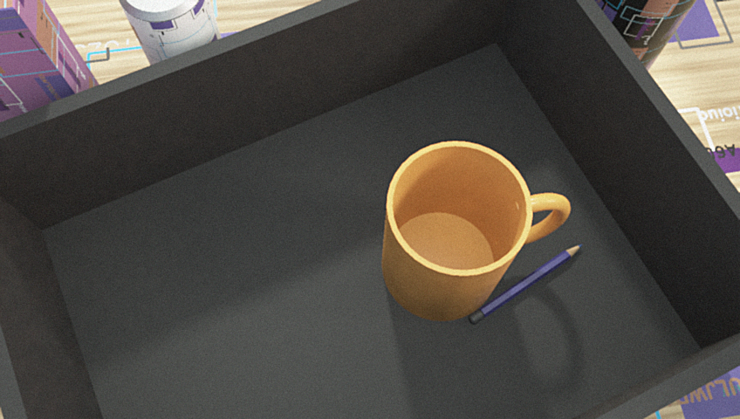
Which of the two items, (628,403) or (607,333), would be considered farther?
(607,333)

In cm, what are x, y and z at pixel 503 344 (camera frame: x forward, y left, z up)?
(46.6, -9.1, -9.2)

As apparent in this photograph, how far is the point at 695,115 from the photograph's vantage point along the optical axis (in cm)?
54.0

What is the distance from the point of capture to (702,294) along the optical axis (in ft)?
1.439

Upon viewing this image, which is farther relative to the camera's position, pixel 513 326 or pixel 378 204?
pixel 378 204

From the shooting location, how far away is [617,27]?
457mm

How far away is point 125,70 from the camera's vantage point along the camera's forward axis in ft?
1.804

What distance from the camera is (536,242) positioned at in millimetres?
495

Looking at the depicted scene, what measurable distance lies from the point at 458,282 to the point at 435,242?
106 mm

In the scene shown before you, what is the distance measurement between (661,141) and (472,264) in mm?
149

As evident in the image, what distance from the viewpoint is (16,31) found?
376mm

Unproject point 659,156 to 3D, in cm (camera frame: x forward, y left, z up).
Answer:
(42.0, -17.8, 3.2)

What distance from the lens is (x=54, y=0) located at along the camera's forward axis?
0.575m

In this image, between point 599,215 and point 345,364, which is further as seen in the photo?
point 599,215

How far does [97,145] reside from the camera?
1.433 ft

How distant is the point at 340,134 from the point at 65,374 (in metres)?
0.253

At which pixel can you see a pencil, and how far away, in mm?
(522, 285), 475 mm

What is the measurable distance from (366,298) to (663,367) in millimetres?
206
